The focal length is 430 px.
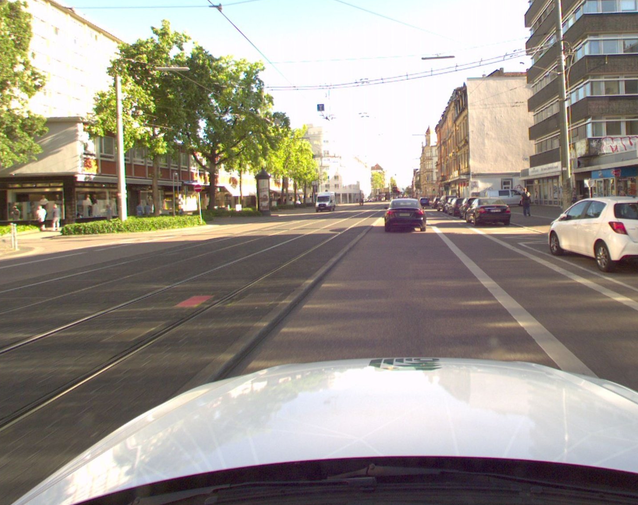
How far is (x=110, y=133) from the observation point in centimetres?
3805

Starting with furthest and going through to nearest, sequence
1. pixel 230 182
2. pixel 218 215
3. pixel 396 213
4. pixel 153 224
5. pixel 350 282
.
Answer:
pixel 230 182
pixel 218 215
pixel 153 224
pixel 396 213
pixel 350 282

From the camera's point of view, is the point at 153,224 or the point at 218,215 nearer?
the point at 153,224

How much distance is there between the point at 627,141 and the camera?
26.8m

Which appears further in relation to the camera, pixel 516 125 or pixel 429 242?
pixel 516 125

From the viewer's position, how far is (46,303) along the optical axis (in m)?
7.17

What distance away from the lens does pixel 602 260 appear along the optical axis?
7.84m

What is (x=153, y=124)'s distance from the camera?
119 feet

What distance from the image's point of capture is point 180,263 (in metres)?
10.3

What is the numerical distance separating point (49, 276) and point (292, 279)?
17.1ft

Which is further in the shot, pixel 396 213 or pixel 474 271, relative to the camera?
pixel 396 213

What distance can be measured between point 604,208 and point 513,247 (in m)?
4.01

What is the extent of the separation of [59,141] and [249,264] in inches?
1221

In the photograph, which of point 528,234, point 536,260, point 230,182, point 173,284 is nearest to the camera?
point 173,284

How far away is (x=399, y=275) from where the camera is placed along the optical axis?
8.10 meters

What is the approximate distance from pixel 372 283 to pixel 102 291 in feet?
14.2

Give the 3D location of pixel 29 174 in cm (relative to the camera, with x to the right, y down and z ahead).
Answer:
(-2132, -606, 3670)

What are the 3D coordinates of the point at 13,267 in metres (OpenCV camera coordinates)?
(-7.90, 0.25, 13.34)

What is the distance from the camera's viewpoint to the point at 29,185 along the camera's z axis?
124ft

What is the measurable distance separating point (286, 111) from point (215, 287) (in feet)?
143

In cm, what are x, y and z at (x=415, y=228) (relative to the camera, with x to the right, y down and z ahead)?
(457, -109, 1954)

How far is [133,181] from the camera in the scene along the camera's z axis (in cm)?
4210

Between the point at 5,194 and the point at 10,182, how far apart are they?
40.5 inches
